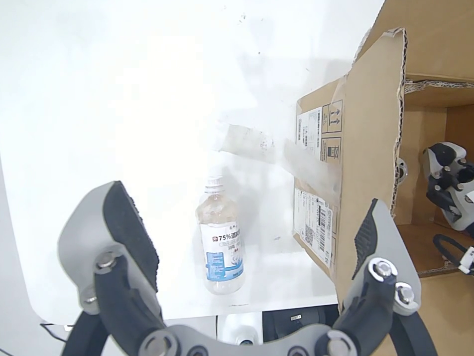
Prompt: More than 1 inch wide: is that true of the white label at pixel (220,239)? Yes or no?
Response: yes

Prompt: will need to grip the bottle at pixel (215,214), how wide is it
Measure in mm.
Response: 57 millimetres

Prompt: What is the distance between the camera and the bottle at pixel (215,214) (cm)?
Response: 35 centimetres

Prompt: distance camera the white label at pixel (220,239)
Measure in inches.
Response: 14 inches

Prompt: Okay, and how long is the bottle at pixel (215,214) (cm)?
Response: 19 centimetres

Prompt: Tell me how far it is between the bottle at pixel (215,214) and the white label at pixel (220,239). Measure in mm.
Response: 38 millimetres

